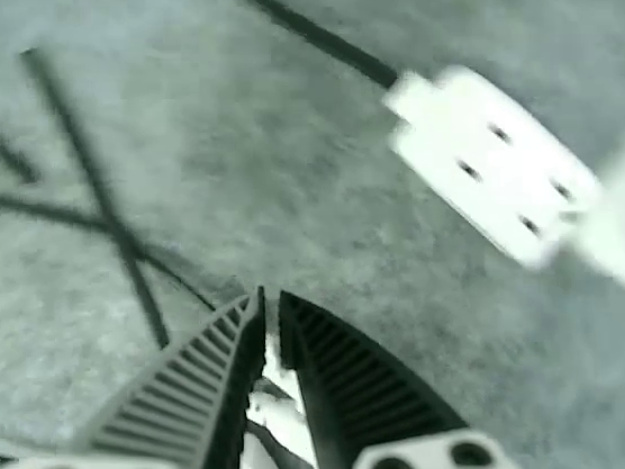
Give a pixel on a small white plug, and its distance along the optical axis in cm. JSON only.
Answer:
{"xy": [271, 406], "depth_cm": 14.6}

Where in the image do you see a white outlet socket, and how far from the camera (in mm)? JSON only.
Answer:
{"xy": [488, 160], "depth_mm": 130}

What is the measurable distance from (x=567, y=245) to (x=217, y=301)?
0.102m

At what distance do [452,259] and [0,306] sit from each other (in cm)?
14.1

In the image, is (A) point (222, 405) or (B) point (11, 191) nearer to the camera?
(A) point (222, 405)

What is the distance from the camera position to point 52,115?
0.494ft

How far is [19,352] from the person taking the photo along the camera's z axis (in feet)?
0.542

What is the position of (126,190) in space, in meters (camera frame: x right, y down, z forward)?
(-0.055, -0.013, 0.152)

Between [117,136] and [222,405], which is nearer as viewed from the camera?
[222,405]

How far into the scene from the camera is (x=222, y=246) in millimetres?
151

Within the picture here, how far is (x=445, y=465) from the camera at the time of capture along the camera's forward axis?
7.2 centimetres

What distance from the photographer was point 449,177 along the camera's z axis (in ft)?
0.440

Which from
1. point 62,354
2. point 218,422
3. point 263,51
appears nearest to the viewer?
point 218,422

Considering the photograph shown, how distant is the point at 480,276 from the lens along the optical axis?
0.146 m

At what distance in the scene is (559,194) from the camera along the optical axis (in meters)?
0.131

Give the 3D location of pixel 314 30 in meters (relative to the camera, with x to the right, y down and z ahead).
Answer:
(0.000, -0.055, 0.136)

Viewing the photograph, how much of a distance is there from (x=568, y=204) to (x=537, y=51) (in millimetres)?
41

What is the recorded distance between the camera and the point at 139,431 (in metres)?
0.081

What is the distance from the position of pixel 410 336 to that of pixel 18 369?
12.5cm
